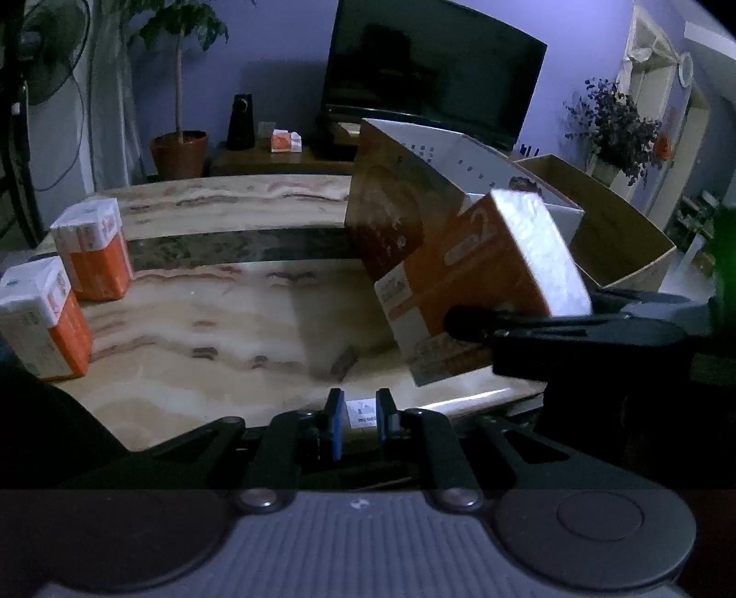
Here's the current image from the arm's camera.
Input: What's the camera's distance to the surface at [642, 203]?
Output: 243.8 centimetres
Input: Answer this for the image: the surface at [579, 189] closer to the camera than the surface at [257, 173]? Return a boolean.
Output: true
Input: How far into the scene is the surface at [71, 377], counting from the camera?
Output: 29.2 centimetres
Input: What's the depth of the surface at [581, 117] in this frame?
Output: 170.1 centimetres
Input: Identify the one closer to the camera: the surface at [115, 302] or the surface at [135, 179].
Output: the surface at [115, 302]
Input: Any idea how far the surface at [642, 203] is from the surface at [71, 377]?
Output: 405.7 centimetres
